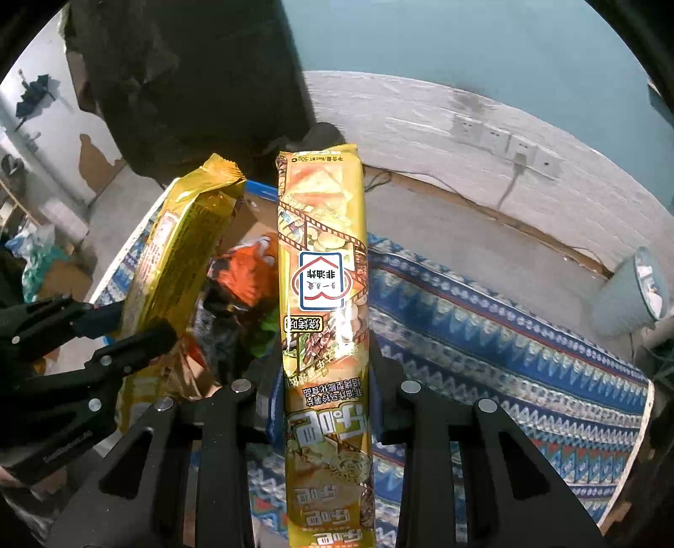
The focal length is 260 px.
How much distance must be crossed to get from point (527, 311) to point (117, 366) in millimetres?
404

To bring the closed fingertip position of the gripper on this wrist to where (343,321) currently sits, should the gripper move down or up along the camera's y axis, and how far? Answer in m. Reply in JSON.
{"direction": "up", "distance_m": 0.019}

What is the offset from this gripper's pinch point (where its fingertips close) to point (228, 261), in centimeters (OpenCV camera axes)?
(-10.5, -4.8, 13.4)

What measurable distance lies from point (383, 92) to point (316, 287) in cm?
77.7

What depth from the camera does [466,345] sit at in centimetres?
27.6

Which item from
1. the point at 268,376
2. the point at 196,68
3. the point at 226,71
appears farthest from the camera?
the point at 226,71

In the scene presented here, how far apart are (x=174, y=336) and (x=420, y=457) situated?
0.14 m

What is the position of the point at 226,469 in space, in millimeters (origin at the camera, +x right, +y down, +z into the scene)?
(-24, 46, 45)

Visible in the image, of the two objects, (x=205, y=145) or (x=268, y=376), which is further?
(x=205, y=145)

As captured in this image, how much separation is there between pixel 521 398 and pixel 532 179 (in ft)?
2.14

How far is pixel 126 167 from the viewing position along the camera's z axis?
1.68m

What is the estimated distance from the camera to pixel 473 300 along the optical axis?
28.6 cm

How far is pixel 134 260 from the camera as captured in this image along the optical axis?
47.2 centimetres

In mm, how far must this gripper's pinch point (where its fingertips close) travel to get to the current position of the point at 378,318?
184

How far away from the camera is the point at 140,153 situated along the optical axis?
56.6 centimetres

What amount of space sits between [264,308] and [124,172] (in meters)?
2.38

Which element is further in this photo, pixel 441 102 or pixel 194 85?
pixel 441 102

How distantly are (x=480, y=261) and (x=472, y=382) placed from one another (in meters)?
0.58

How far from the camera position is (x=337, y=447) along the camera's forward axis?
0.279 ft

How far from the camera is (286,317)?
96 millimetres

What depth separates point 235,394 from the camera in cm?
7.2

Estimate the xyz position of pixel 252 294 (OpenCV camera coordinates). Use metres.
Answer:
(-0.069, 0.020, 0.234)

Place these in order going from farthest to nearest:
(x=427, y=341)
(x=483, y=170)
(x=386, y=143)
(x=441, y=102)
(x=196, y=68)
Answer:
(x=386, y=143)
(x=483, y=170)
(x=441, y=102)
(x=196, y=68)
(x=427, y=341)

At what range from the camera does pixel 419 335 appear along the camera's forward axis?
0.957 feet

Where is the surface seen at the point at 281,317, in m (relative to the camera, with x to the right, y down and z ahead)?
(-0.017, 0.017, 0.098)

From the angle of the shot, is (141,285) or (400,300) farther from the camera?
(400,300)

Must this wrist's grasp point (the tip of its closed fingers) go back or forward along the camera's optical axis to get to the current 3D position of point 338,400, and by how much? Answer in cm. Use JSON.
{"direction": "back", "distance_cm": 4.0}
